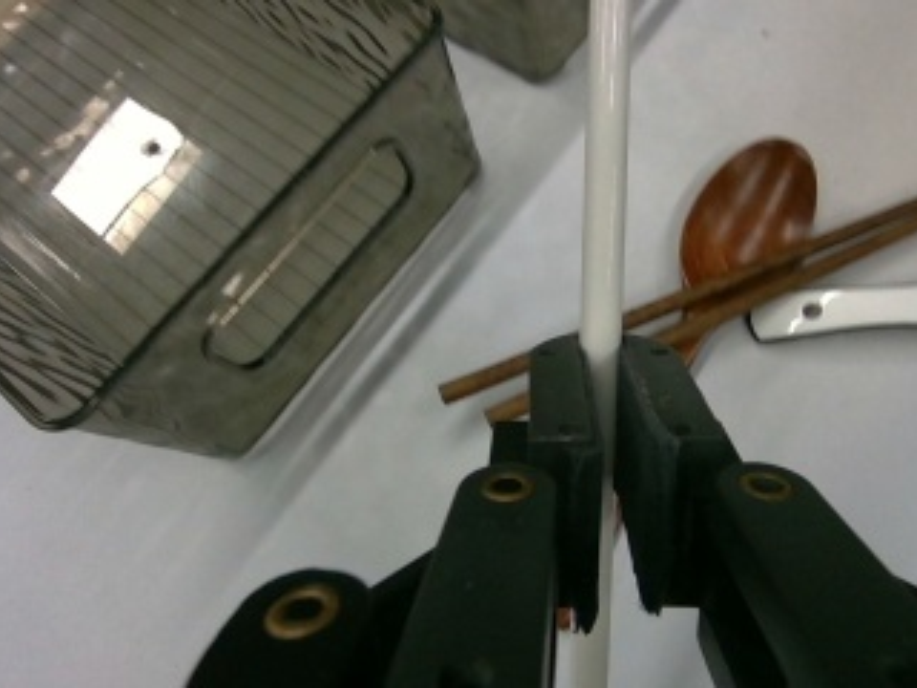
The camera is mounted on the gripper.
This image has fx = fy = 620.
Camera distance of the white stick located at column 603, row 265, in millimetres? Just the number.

82

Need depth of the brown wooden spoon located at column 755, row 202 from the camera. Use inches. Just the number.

8.5

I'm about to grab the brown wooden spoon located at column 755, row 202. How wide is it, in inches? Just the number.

2.0

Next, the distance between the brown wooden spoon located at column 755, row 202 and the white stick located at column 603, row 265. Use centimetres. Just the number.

15.2

